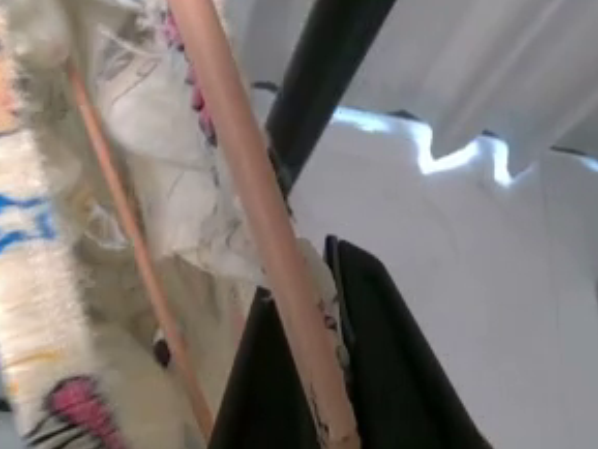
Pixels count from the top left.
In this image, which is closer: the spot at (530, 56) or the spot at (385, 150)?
The spot at (530, 56)

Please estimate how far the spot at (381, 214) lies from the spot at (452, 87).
0.28 metres

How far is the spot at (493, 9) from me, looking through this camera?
1.18 metres

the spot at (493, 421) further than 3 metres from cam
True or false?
False

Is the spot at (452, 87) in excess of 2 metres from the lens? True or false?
False

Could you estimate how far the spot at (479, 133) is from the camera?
1.41 metres

